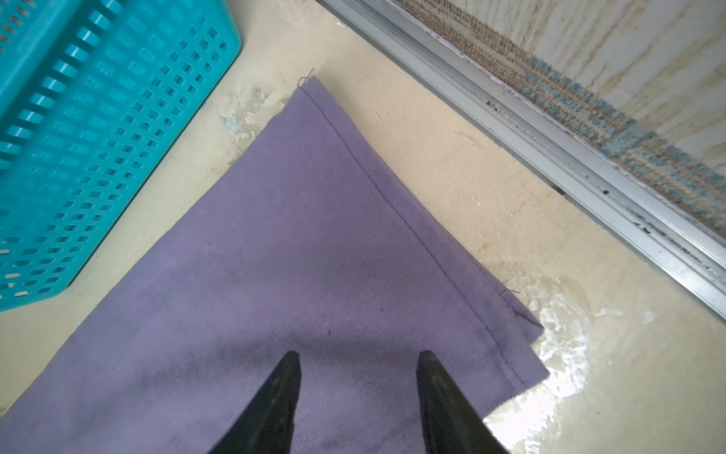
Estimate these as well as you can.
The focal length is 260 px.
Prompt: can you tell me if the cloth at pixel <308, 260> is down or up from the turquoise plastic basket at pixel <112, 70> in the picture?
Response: down

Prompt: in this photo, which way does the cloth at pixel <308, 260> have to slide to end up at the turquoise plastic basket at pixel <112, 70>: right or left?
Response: left

